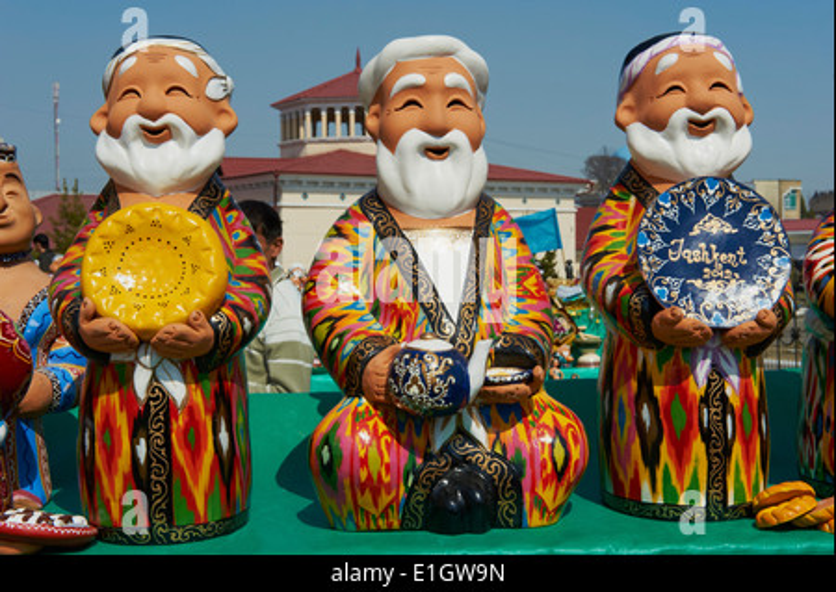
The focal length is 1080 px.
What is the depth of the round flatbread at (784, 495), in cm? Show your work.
Edge pixels: (753, 506), (813, 489)
Physical size ~ 20.3 cm
Apparent size = sqrt((813 - 753)**2 + (506 - 489)**2) = 62 px
Distance from the camera = focal length * physical size / apparent size = 1080 * 20.3 / 62 = 353.6 cm
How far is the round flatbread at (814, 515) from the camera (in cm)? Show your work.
Edge pixels: (793, 521), (833, 521)
Physical size ~ 12.8 cm
Apparent size = 833 - 793 = 40 px
Distance from the camera = focal length * physical size / apparent size = 1080 * 12.8 / 40 = 345.6 cm
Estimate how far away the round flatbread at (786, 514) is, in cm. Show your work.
Edge pixels: (755, 523), (817, 501)
Physical size ~ 21.2 cm
Apparent size = sqrt((817 - 755)**2 + (523 - 501)**2) = 66 px
Distance from the camera = focal length * physical size / apparent size = 1080 * 21.2 / 66 = 346.9 cm
